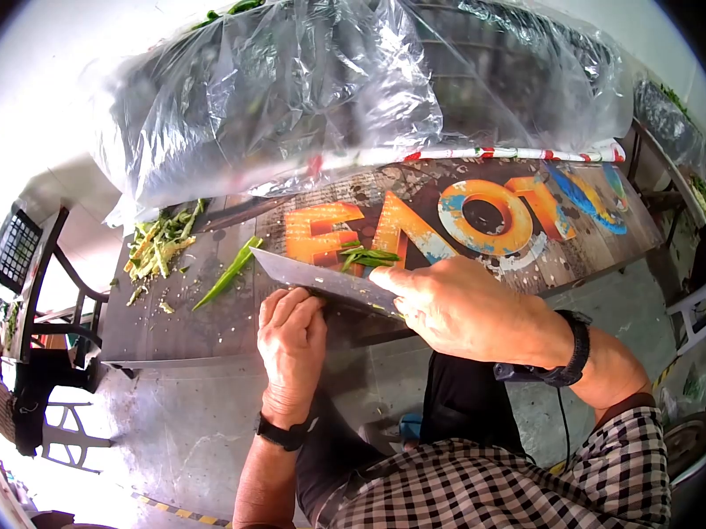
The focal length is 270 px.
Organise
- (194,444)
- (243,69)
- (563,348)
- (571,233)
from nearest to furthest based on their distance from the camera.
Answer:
(563,348), (243,69), (571,233), (194,444)

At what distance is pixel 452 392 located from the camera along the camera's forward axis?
0.452 metres

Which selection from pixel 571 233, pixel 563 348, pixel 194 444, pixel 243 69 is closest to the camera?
pixel 563 348

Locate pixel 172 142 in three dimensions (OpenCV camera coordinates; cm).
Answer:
(-21.5, -15.0, 25.0)

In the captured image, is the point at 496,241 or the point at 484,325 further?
the point at 496,241

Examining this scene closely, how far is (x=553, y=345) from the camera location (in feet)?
0.482

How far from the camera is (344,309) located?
31.0 centimetres

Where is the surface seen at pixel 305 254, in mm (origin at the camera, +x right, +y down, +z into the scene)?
(-62, -13, 354)

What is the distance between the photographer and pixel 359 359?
38.27 inches

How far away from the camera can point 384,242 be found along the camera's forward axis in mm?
352

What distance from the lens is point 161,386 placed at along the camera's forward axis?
977 millimetres

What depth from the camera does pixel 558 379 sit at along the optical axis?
0.519 feet

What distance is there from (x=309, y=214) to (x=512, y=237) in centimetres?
29.8

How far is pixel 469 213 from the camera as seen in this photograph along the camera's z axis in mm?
363

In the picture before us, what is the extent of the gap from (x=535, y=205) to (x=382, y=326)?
32.1 centimetres

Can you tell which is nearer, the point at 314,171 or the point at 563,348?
the point at 563,348

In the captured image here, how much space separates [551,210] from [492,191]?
11.3cm

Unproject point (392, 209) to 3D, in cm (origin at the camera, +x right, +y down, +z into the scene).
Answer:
(5.6, -7.9, 37.9)

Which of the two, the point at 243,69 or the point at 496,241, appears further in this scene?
the point at 496,241

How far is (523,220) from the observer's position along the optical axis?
1.152 ft

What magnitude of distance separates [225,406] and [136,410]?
62.4 centimetres

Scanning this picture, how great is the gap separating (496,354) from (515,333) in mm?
20

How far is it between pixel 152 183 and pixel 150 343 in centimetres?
23.4
